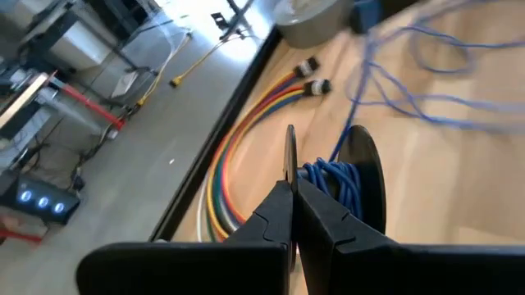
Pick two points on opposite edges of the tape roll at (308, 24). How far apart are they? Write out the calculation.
True size: about 11.5 cm
Opposite edges: (276, 24), (344, 24)
Size in the image = 344 - 276 = 68 px
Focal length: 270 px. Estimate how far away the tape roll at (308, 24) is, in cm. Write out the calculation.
Depth = focal length * true size / size in the image = 270 * 11.5 / 68 = 45.7 cm
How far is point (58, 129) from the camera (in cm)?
321.0
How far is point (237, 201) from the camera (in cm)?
35.2
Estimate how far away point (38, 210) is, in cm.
203.9
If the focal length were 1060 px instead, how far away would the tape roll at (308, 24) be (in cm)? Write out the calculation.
Depth = focal length * true size / size in the image = 1060 * 11.5 / 68 = 179.3 cm
